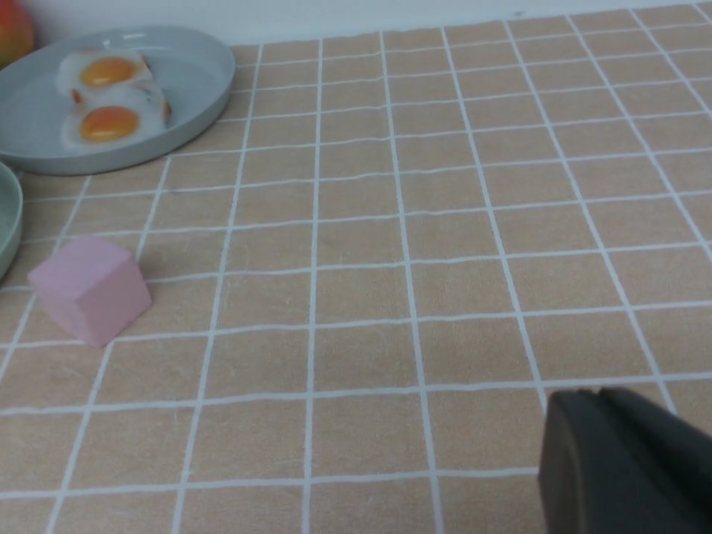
Which of the two, the spot at (10, 352) or the spot at (413, 498), is further from the camera? The spot at (10, 352).
Seen from the camera, which is farther off, the spot at (106, 320) or the spot at (678, 61)? The spot at (678, 61).
whats closer to the camera the spot at (276, 417) or the spot at (529, 45) The spot at (276, 417).
How far do you reckon the spot at (393, 342) is from the spot at (678, 61)? A rough figure will do. Approximately 0.32 metres.
Work out how far the spot at (393, 342) is from the camera's viewpoint. A rough figure will do. Approximately 0.31 metres.
Calculate the distance from the spot at (106, 320) to the spot at (413, 498). A rough figure will do. Approximately 0.16 metres.
